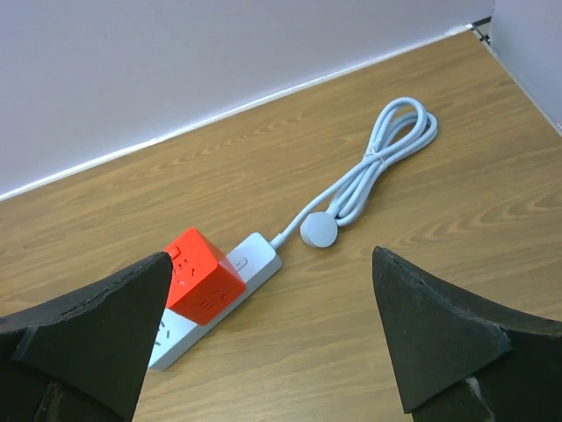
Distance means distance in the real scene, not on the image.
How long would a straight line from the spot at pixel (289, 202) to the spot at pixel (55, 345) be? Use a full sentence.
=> The Euclidean distance from the spot at pixel (289, 202) to the spot at pixel (55, 345) measures 355 millimetres.
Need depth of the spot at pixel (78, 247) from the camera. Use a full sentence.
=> Measured from the camera, the spot at pixel (78, 247) is 513 millimetres away.
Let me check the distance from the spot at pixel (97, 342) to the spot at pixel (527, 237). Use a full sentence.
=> As the crow flies, the spot at pixel (97, 342) to the spot at pixel (527, 237) is 346 millimetres.
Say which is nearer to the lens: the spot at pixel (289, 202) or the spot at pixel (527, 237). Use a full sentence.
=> Of the two, the spot at pixel (289, 202) and the spot at pixel (527, 237), the one nearest the camera is the spot at pixel (527, 237).
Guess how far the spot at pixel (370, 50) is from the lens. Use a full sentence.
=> Seen from the camera, the spot at pixel (370, 50) lies at a depth of 524 millimetres.
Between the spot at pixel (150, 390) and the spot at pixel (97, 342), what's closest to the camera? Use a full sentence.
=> Looking at the spot at pixel (150, 390) and the spot at pixel (97, 342), the camera sits closer to the spot at pixel (97, 342).
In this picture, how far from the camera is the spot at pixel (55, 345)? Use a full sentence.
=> As far as I can tell, the spot at pixel (55, 345) is 76 millimetres from the camera.
